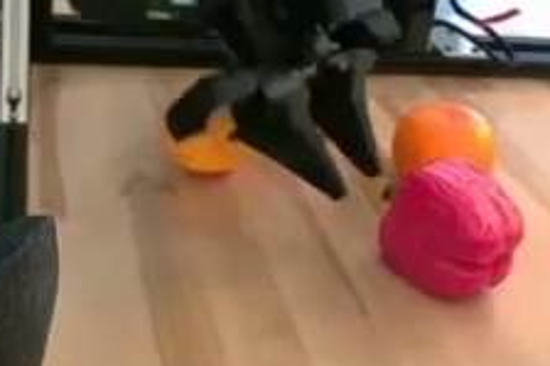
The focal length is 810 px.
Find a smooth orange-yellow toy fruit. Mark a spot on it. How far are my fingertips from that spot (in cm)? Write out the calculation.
Where the fingertips would meet: at (353, 264), depth: about 10.9 cm
Smooth orange-yellow toy fruit: at (443, 131), depth: about 57.8 cm
Forward = object depth - fingertip depth = 57.8 - 10.9 = 46.9 cm
Right of the fingertips: about 11.0 cm
Down from the fingertips: about -1.6 cm
Total distance = sqrt(forward^2 + right^2 + down^2) = sqrt(46.9^2 + 11.0^2 + (-1.6)^2) = 48.2 cm
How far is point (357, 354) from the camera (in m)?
0.432
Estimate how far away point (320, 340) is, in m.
0.438
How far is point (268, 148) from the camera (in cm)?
48.3
